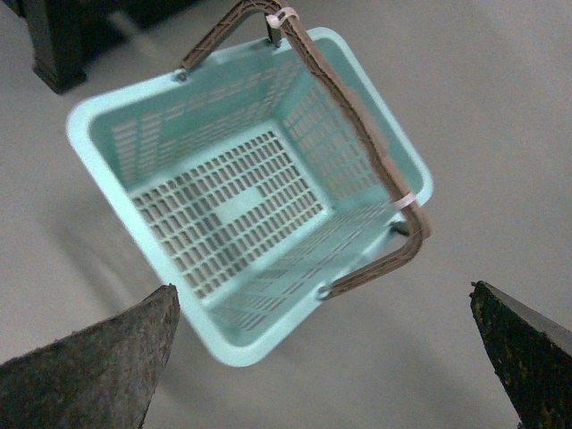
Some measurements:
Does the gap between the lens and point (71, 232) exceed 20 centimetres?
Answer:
yes
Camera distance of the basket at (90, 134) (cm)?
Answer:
31.2 centimetres
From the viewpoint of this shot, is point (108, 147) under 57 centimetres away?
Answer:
yes
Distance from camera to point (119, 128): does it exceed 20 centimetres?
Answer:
yes
